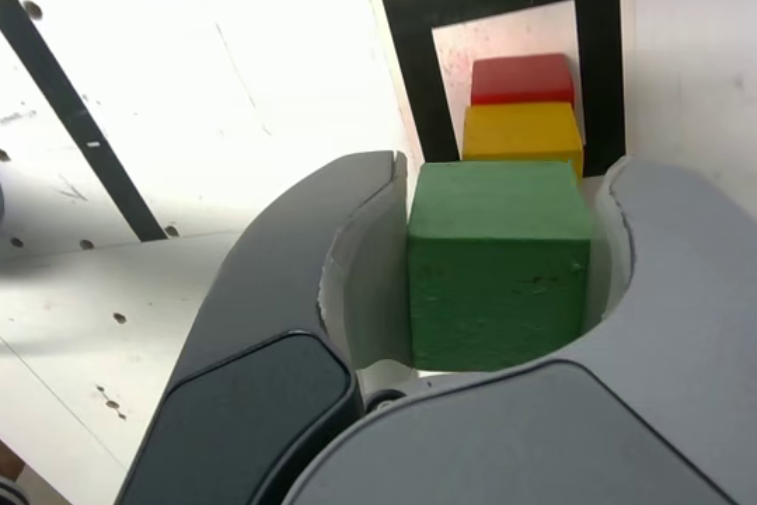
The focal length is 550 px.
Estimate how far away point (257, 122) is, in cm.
28.1
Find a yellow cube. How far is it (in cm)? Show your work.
Pixel: (533, 131)
Endpoints: (464, 123), (581, 140)
Size in the image = √((581 − 464)² + (140 − 123)²) = 118 px
Real size ≈ 4.3 cm
Depth = focal length × real size / size in the image = 550 × 4.3 / 118 = 20.0 cm
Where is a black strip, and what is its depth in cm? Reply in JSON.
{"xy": [4, 7], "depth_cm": 26.1}
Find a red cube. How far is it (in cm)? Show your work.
Pixel: (517, 77)
Endpoints: (473, 79), (571, 79)
Size in the image = 571 − 473 = 98 px
Real size ≈ 4.0 cm
Depth = focal length × real size / size in the image = 550 × 4.0 / 98 = 22.4 cm
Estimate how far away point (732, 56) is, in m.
0.23
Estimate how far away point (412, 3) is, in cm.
23.7
